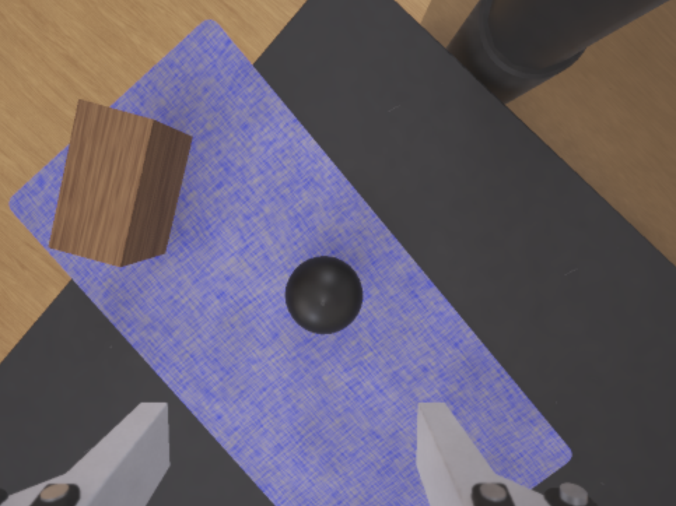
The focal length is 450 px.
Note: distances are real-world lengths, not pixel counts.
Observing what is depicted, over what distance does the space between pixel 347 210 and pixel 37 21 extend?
3.866ft

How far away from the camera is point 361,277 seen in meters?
0.387

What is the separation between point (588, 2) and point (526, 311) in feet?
0.796

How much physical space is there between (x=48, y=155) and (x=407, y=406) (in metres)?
1.160

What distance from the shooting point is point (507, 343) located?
0.394 m

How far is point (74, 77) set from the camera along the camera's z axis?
110.9cm

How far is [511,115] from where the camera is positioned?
37.2 cm

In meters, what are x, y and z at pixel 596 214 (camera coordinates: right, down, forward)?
(0.219, -0.032, 0.381)

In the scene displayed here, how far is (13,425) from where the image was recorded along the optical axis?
1.327 feet

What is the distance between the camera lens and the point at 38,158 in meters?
1.133

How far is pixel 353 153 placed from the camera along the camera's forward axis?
1.232ft

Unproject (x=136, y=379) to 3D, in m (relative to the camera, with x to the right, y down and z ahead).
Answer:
(-0.182, 0.115, 0.399)

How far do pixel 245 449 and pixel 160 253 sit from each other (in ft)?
0.634

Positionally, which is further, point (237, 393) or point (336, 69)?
point (237, 393)

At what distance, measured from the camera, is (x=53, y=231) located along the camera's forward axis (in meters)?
0.302

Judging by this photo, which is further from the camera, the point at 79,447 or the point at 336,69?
the point at 79,447
